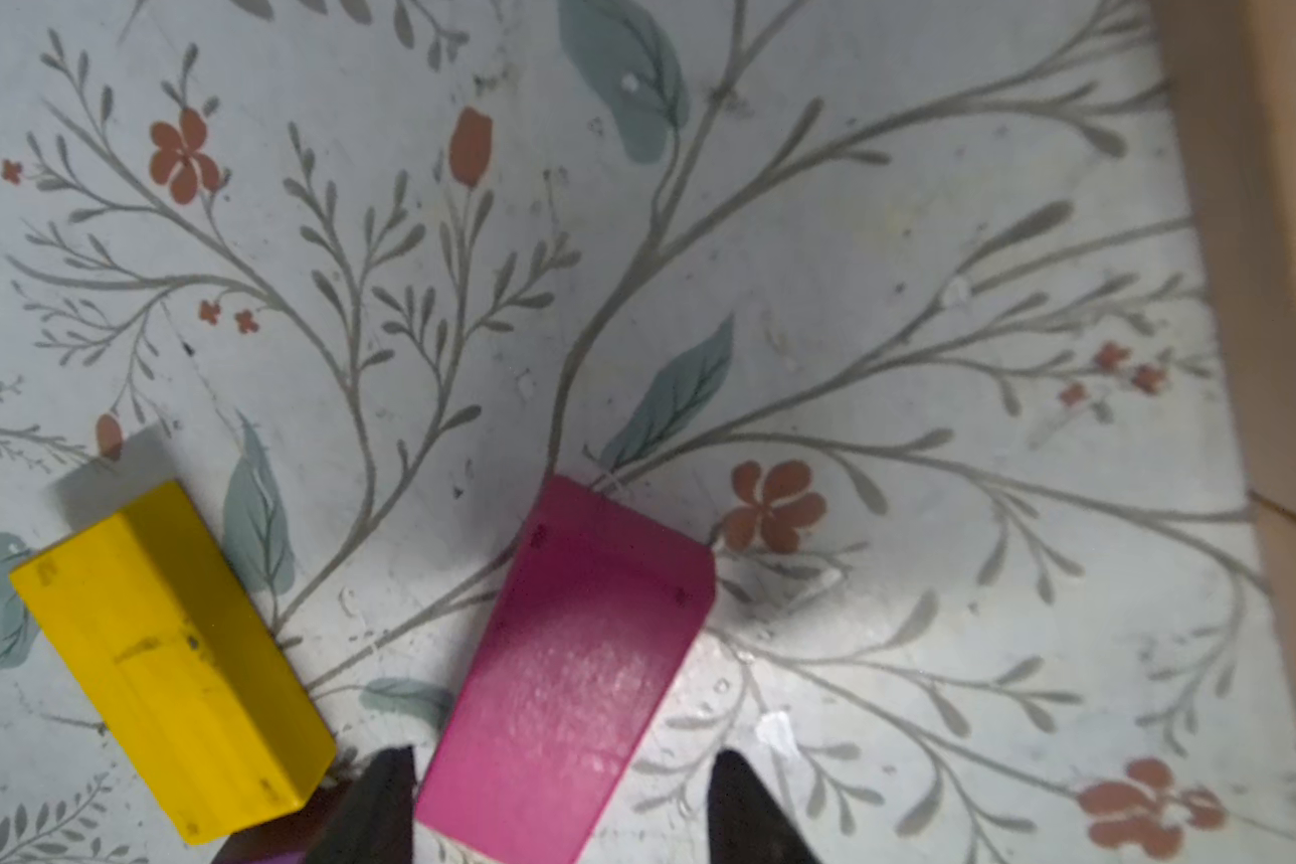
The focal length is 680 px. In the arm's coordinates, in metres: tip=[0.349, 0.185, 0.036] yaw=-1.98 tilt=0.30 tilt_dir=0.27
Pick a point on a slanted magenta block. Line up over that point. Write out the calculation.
Slanted magenta block: pixel (571, 669)
Going straight down, the gripper lands at: (581, 739)
Offset right in the picture ≈ -0.002 m
Offset up in the picture ≈ 0.011 m
Picture right, in the arm's axes = (cos(yaw), sin(yaw)) = (cos(-1.98), sin(-1.98)) = (-0.398, -0.917)
Picture up, in the arm's axes = (-sin(yaw), cos(yaw)) = (0.917, -0.398)
Move = offset right · picture right + offset up · picture up = -0.002 · (-0.398, -0.917) + 0.011 · (0.917, -0.398) = (0.011, -0.003) m
Target = tip + move = (0.349, 0.185) + (0.011, -0.003) = (0.360, 0.182) m
Length of the move = √(0.011² + (-0.003)²) = 0.011 m
Lined up to begin with (within 0.02 m)? 0.011 < 0.02, so yes
